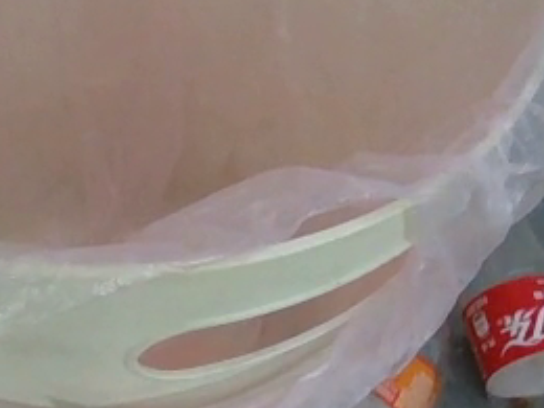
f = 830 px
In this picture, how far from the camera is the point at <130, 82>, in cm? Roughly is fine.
Roughly 44 cm from the viewpoint.
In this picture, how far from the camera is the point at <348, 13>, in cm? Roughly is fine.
Roughly 35 cm from the viewpoint.
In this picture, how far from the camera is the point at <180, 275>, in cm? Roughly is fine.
Roughly 16 cm from the viewpoint.
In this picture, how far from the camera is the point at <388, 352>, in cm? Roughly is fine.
Roughly 21 cm from the viewpoint.
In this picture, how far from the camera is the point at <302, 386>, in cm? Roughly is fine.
Roughly 21 cm from the viewpoint.
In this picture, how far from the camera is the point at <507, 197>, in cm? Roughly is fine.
Roughly 19 cm from the viewpoint.
